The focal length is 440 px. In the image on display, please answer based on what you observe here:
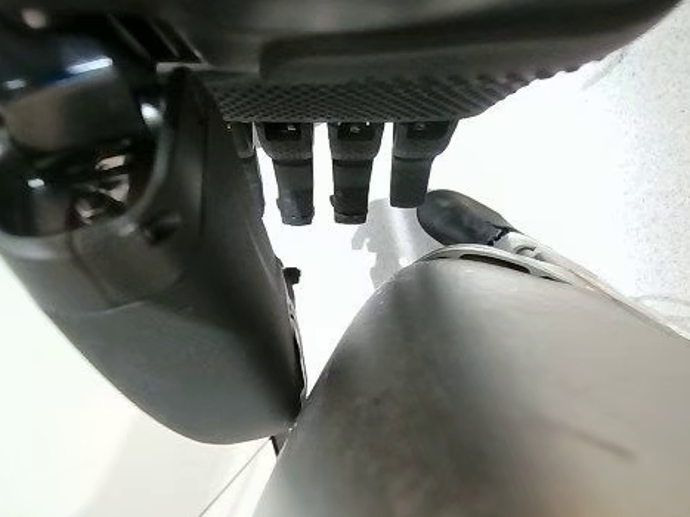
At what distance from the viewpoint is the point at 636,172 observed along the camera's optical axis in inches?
24.11

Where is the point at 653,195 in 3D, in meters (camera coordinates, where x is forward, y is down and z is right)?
(0.604, -0.076, 0.386)

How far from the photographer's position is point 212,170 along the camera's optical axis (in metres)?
0.055

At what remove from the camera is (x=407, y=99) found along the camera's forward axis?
8.0 centimetres

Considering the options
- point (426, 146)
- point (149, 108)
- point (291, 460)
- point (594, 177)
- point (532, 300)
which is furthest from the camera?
point (594, 177)

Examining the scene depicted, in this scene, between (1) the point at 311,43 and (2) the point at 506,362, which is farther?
(2) the point at 506,362

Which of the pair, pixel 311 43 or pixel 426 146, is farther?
pixel 426 146

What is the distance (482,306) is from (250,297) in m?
0.055

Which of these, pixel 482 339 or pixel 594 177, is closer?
pixel 482 339

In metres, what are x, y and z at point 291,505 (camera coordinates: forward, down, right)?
(0.065, 0.038, -0.008)

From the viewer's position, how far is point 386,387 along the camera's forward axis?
0.259 feet

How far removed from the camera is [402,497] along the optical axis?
6.0cm

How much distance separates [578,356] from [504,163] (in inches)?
25.25

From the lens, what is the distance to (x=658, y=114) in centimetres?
60.7

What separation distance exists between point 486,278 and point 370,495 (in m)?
0.065

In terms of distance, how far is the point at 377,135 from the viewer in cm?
14.3

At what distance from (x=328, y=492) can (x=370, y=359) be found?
0.029 meters

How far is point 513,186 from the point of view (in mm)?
665

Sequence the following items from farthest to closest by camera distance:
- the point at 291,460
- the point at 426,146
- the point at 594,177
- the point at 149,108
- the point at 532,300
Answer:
the point at 594,177 > the point at 426,146 > the point at 532,300 > the point at 291,460 > the point at 149,108

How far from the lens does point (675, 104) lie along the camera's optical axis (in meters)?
0.600

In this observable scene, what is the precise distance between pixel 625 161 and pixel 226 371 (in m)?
0.681

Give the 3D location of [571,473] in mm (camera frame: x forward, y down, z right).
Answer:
(62, 30, 31)

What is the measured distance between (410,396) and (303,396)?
29mm
